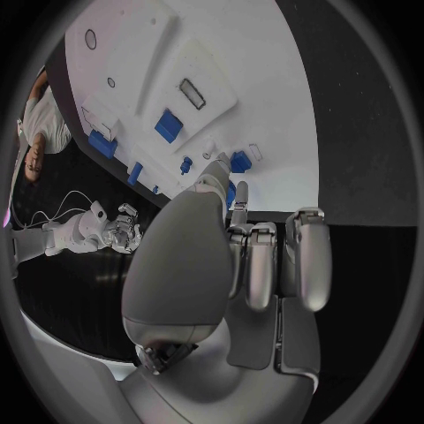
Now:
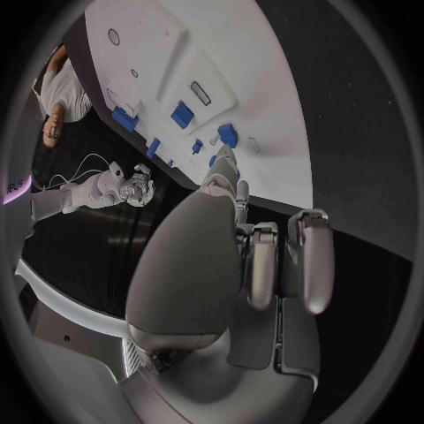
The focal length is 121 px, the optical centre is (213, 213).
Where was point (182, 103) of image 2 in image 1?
[168, 111]
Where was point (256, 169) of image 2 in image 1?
[257, 180]
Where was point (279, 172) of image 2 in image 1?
[283, 179]
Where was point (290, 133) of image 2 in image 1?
[298, 132]
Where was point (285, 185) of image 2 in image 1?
[290, 192]
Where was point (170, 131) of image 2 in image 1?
[154, 151]
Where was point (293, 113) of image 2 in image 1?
[303, 108]
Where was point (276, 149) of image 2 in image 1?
[281, 153]
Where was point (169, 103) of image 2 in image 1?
[151, 115]
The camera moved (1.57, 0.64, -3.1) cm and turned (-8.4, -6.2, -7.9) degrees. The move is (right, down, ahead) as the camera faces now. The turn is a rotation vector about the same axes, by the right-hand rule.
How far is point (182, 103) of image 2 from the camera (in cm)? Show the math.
Match in image 1: (168, 111)
Lens distortion: too large to triangulate
Depth by eye ≈ 12.2 cm
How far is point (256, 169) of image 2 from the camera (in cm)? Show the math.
Match in image 1: (257, 180)
Lens distortion: too large to triangulate
Depth by eye ≈ 17.4 cm
